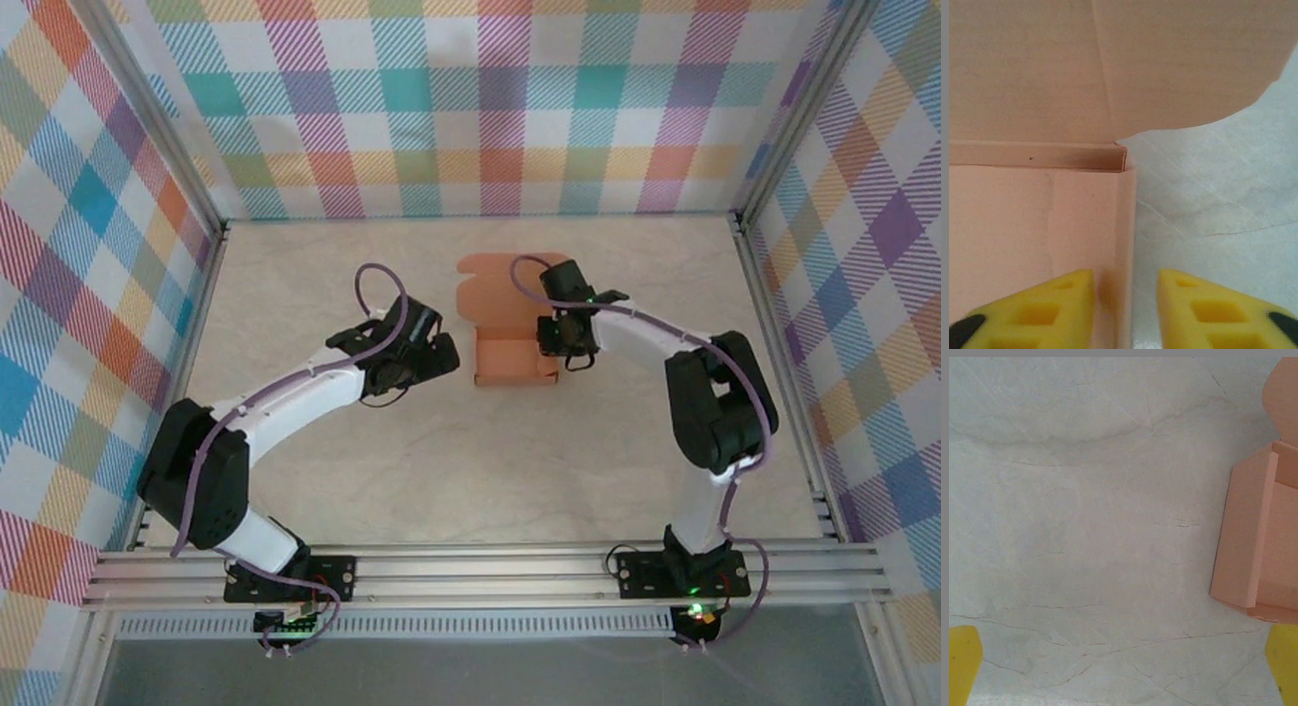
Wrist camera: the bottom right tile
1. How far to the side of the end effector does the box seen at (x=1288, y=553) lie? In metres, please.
right by 0.135
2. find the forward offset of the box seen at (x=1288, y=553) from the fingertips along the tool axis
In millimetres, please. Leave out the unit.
129
